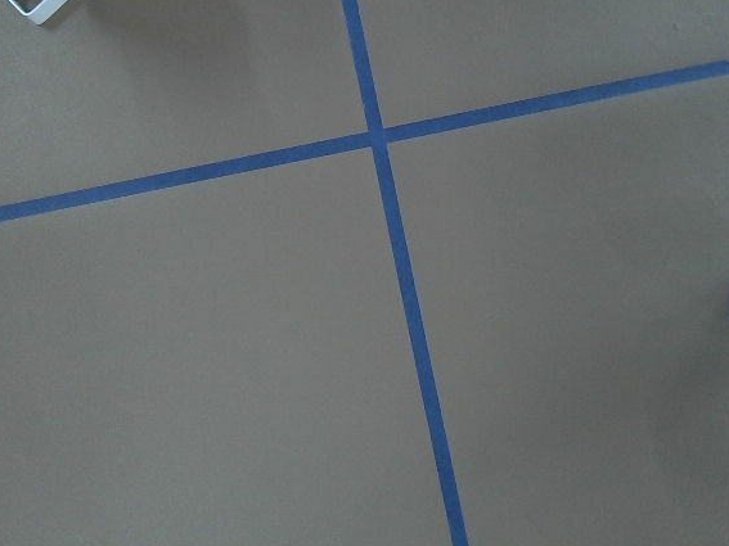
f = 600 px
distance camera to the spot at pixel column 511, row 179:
38.6 centimeters
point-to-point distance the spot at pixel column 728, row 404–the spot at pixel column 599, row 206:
15.1 centimeters
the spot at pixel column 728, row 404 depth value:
38.1 centimeters
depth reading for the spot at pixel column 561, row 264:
38.5 centimeters
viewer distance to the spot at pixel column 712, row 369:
38.1 centimeters
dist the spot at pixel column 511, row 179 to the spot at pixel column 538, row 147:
2.7 centimeters
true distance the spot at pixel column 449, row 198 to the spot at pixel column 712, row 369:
20.2 centimeters
